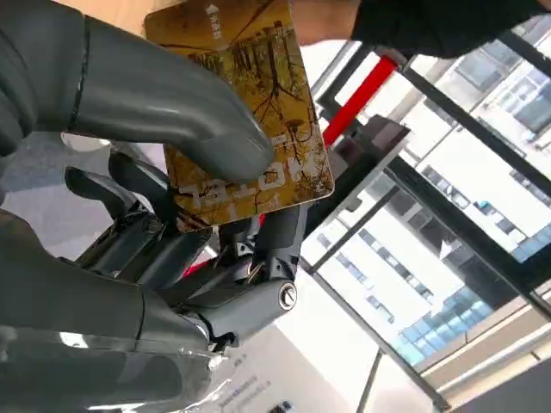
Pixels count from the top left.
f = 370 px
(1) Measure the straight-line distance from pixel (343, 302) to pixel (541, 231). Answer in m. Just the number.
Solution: 1.82
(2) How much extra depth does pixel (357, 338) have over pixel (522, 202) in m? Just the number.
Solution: 0.50
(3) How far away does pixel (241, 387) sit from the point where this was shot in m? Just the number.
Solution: 3.30
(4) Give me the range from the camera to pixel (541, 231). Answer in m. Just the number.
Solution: 3.07
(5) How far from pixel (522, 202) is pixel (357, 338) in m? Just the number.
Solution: 1.86
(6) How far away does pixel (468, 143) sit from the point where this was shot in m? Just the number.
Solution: 3.22
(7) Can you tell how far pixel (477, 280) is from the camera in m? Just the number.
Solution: 3.62
